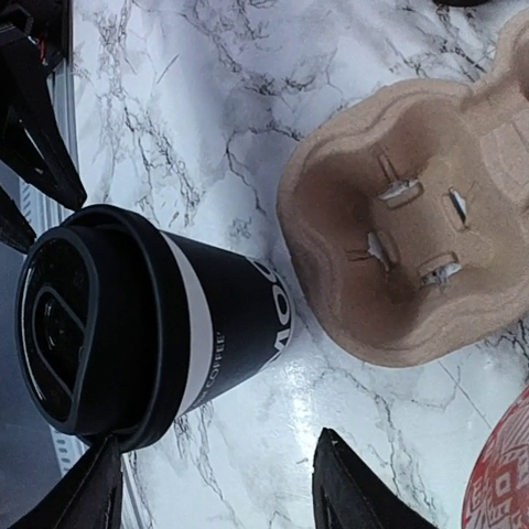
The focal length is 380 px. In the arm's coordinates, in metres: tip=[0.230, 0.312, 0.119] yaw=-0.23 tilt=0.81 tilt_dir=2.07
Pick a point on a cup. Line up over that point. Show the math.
Cup: at (190, 320)
Going straight down, the gripper lands at: (338, 382)
Gap right in the picture ≈ -0.014 m
Gap up in the picture ≈ 0.037 m
Picture right, in the arm's axes = (cos(yaw), sin(yaw)) = (cos(-0.23), sin(-0.23)) = (0.974, -0.228)
Picture up, in the arm's axes = (-sin(yaw), cos(yaw)) = (0.228, 0.974)
Move = gap right × picture right + gap up × picture up = -0.014 × (0.974, -0.228) + 0.037 × (0.228, 0.974) = (-0.005, 0.039) m
Goal = tip + move = (0.230, 0.312) + (-0.005, 0.039) = (0.225, 0.351) m
Length of the move = √((-0.005)² + 0.039²) = 0.039 m
Already lined up (within 0.02 m)? 0.039 ≥ 0.02, so no
